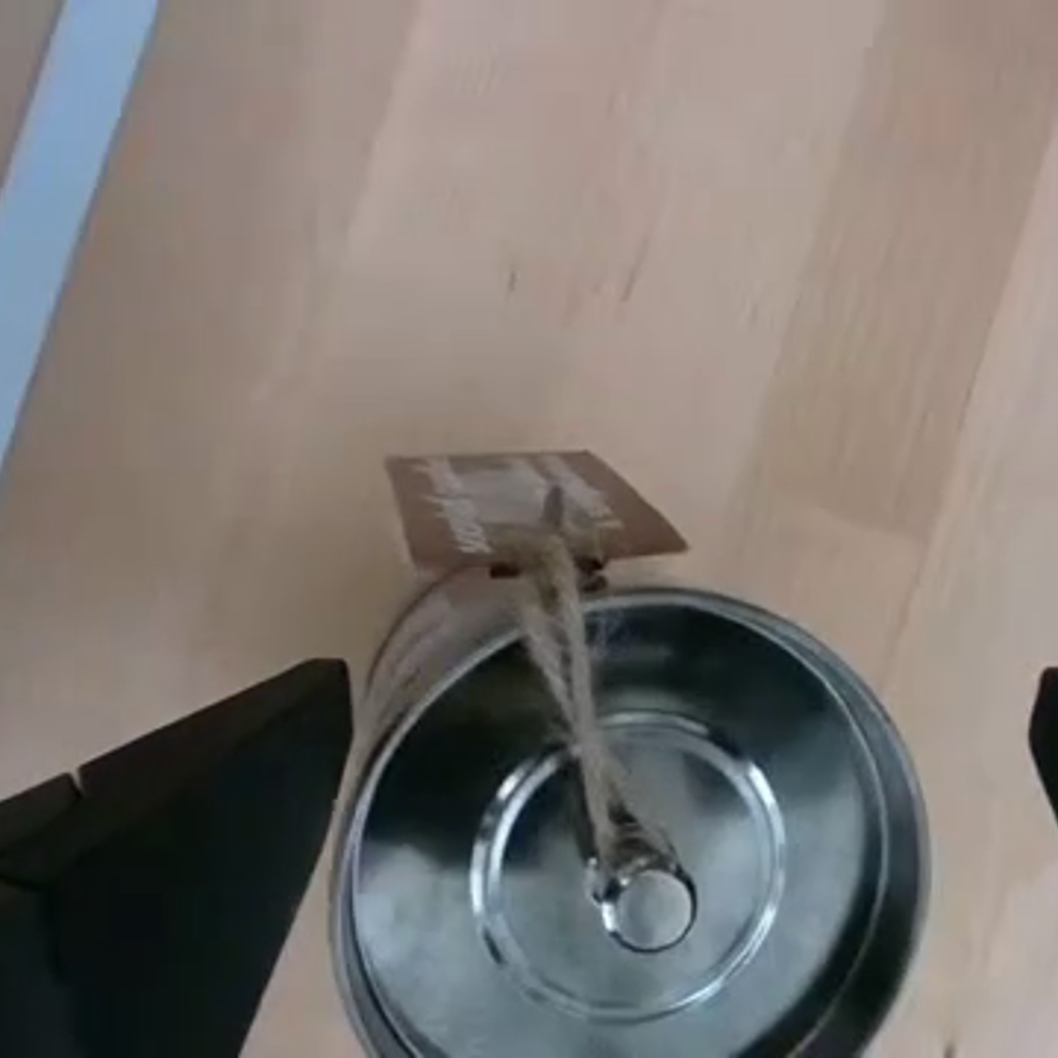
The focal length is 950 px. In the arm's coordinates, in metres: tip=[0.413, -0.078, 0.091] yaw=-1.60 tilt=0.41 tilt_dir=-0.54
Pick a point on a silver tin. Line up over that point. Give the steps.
Silver tin: pixel (630, 809)
Where the gripper would land: (655, 686)
Gap right in the image ≈ -0.004 m
Gap up in the image ≈ -0.015 m
Image right, in the arm's axes = (cos(yaw), sin(yaw)) = (cos(-1.60), sin(-1.60)) = (-0.029, -1.000)
Image up, in the arm's axes = (-sin(yaw), cos(yaw)) = (1.000, -0.029)
Move = gap right × image right + gap up × image up = -0.004 × (-0.029, -1.000) + (-0.015) × (1.000, -0.029) = (-0.015, 0.004) m
Goal = tip + move = (0.413, -0.078) + (-0.015, 0.004) = (0.398, -0.074) m
Length of the move = √((-0.015)² + 0.004²) = 0.016 m
Lined up already (within 0.02 m)? 0.016 < 0.02, so yes
